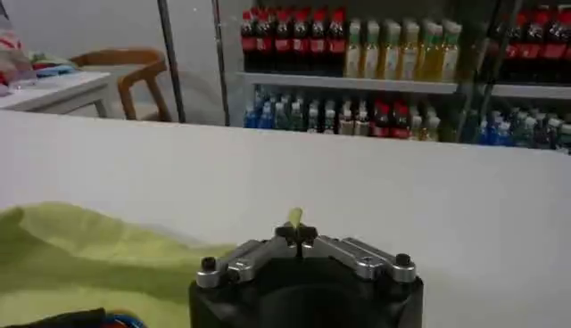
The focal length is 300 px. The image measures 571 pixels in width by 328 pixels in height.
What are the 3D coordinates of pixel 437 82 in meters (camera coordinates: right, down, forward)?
(0.579, -0.340, 1.143)

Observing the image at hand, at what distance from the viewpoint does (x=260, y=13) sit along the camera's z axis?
4.044 feet

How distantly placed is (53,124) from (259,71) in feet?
2.664

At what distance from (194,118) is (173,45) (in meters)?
0.498

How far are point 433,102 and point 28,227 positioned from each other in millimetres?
1441

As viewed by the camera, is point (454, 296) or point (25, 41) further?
point (25, 41)

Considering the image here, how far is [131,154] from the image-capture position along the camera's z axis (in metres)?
0.492

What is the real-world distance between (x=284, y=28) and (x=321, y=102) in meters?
0.378

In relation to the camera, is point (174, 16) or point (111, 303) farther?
point (174, 16)

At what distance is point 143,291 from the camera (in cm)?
26.4

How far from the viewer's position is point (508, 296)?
0.255 m

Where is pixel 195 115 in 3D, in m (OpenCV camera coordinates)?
(-0.661, -0.386, 2.095)

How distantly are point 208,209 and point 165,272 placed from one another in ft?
0.363

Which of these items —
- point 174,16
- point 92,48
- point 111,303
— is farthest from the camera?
point 92,48

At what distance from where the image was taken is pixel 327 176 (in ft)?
1.411

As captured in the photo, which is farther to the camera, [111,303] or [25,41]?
[25,41]

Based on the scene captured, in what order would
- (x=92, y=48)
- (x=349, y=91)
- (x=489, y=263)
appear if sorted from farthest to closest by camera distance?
(x=92, y=48), (x=349, y=91), (x=489, y=263)

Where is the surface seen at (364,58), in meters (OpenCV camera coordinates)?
(0.298, -0.439, 1.161)

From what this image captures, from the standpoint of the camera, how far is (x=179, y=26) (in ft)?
5.933

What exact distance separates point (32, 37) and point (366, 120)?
7.900 feet

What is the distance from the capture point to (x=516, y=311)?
0.243 metres

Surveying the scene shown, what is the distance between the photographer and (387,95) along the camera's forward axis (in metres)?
1.351

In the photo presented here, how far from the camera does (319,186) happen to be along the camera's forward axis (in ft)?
1.329
